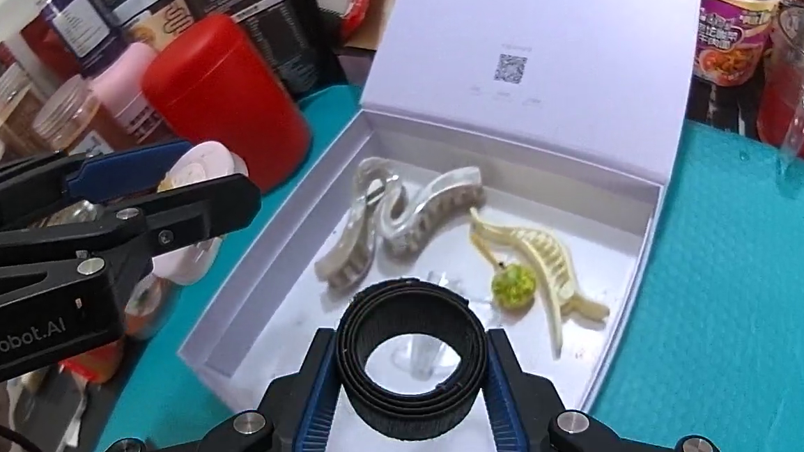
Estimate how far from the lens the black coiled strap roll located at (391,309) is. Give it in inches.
The distance between the lens and the black coiled strap roll located at (391,309) is 4.8 inches.
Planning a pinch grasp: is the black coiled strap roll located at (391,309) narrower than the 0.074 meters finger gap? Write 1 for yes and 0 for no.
1
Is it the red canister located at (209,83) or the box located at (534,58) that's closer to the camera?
Out of the red canister located at (209,83) and the box located at (534,58), closest to the camera is the box.
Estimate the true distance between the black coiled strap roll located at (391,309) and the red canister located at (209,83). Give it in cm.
The red canister located at (209,83) lies at a distance from the black coiled strap roll located at (391,309) of about 26.4 centimeters.
